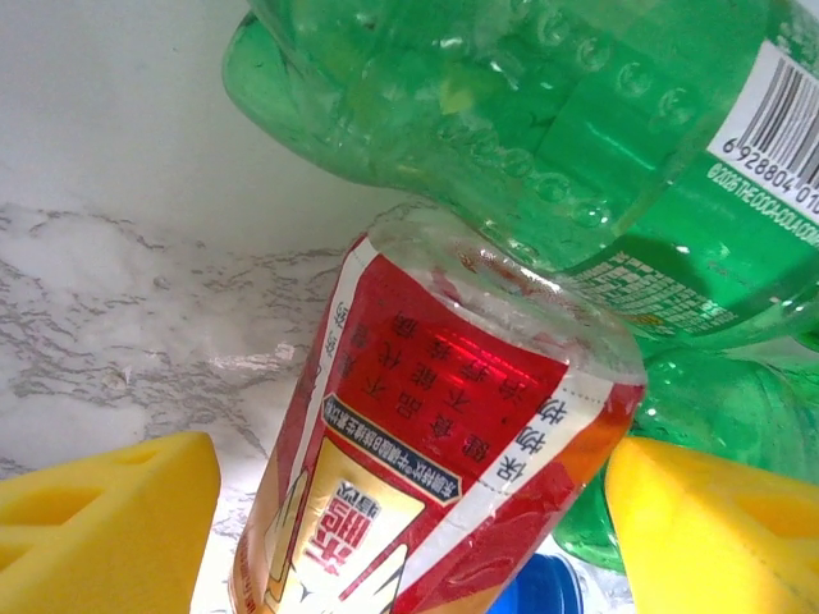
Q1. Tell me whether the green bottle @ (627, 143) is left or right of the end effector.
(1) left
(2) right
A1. (2) right

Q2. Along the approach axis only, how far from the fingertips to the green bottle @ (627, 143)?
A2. 0.009 m

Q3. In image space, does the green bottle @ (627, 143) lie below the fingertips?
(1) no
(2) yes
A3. (1) no

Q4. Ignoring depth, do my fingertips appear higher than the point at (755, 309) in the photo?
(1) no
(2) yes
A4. (1) no

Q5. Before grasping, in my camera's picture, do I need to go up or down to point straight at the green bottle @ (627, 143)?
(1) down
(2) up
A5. (2) up

